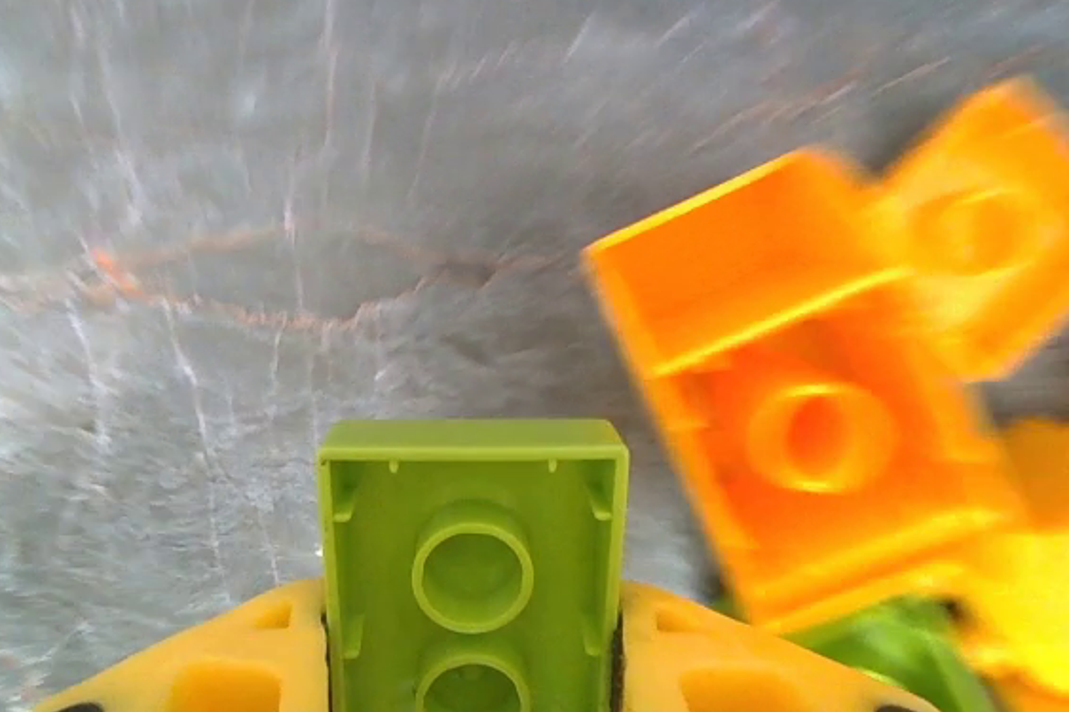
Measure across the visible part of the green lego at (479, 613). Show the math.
Physical span ~ 3.0 cm
Opposite edges: (327, 613), (618, 613)
Span in pixels = 618 - 327 = 291 px
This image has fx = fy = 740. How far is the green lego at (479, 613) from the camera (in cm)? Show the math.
Depth = focal length * physical span / span in pixels = 740 * 3.0 / 291 = 7.6 cm
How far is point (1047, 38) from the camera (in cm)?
11.6
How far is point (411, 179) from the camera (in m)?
0.128
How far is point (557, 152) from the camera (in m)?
0.126
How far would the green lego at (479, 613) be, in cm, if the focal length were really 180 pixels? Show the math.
Depth = focal length * physical span / span in pixels = 180 * 3.0 / 291 = 1.9 cm
